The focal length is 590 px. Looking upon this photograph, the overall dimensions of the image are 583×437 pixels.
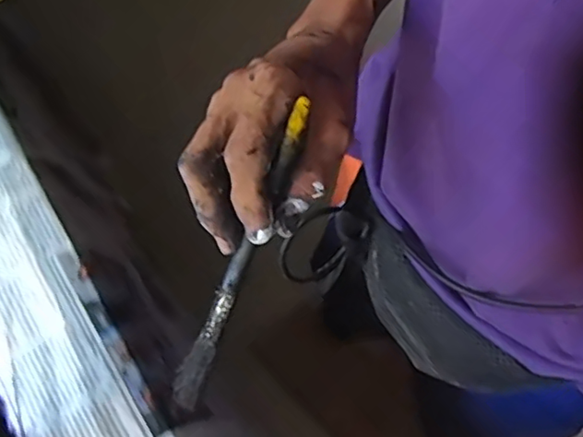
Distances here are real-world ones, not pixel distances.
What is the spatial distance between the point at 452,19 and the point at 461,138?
71 millimetres

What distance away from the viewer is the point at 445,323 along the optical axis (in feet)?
1.324

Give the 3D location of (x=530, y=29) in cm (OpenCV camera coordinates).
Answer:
(10.6, -8.4, 26.2)

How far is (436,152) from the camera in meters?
0.365

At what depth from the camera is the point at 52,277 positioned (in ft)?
1.312

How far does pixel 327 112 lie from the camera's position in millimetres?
281

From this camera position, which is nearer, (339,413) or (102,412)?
(102,412)

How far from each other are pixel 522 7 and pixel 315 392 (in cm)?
85.3

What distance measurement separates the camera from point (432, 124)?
36.2cm

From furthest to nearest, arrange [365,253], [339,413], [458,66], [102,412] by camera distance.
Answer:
[339,413] > [365,253] > [102,412] > [458,66]

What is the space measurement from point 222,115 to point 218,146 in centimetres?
1.5

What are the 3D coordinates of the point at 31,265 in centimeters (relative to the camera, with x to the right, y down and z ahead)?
(-17.8, 3.2, 40.4)

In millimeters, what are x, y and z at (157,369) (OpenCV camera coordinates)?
(-89, 100, 391)

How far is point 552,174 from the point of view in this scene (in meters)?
0.300

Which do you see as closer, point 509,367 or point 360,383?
point 509,367

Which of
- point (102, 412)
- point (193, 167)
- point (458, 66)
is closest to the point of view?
point (193, 167)

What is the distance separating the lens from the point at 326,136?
0.282 meters

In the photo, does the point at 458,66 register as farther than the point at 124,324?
No

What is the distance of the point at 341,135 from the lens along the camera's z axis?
0.931ft

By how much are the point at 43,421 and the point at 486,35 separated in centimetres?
33.8

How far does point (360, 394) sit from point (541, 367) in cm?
68.4

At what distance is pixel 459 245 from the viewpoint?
36.6 cm

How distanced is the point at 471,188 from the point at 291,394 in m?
0.734
